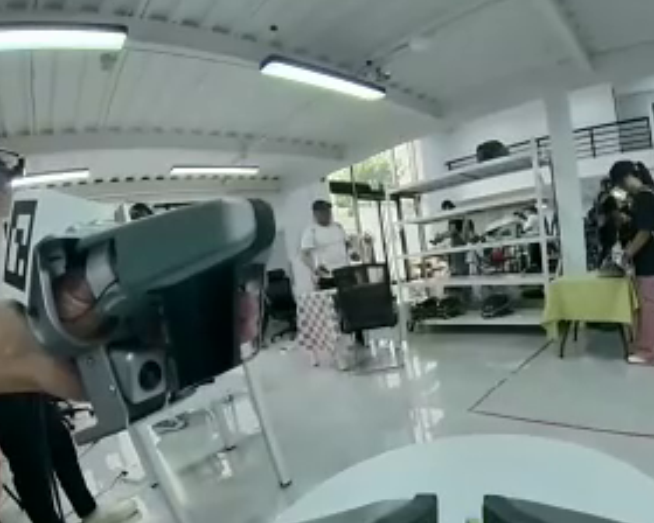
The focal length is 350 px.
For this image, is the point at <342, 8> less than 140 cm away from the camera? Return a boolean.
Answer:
false
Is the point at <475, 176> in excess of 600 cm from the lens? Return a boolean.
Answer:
false
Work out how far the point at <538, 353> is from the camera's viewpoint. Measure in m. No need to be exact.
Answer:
It's 2.78 m away.
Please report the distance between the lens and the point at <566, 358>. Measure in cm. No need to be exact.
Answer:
About 251 cm from the camera.
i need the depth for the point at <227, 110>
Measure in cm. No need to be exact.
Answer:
I'd estimate 458 cm.
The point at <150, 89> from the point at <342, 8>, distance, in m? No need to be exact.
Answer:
Roughly 2.19 m.
